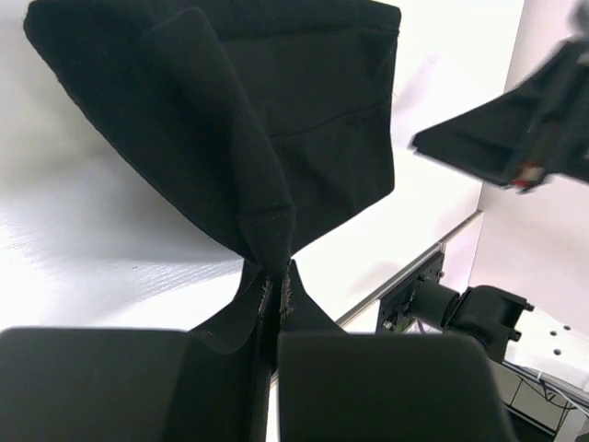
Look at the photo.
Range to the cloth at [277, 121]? Somewhere near 0.25 meters.
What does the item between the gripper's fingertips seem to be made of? Fabric
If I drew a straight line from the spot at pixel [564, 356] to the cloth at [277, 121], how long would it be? It's about 0.41 meters.
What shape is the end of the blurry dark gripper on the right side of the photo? Pointed, like a wedge
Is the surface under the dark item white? Yes, the surface under it is white.
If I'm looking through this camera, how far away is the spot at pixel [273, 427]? Depth: 0.07 meters.
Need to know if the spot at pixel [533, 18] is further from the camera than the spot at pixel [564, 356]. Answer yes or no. Yes.
